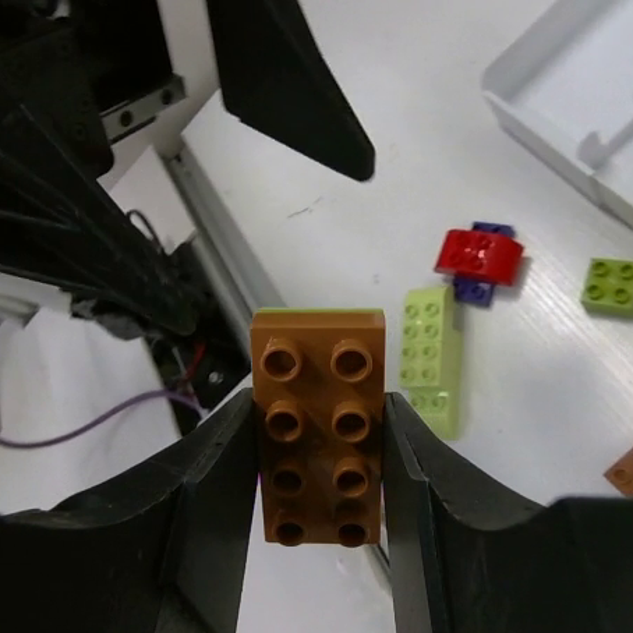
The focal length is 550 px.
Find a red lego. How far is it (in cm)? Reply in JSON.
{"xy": [480, 257], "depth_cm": 39.0}
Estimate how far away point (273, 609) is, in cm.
42.7
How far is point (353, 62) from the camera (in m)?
0.57
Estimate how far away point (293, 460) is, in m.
0.14
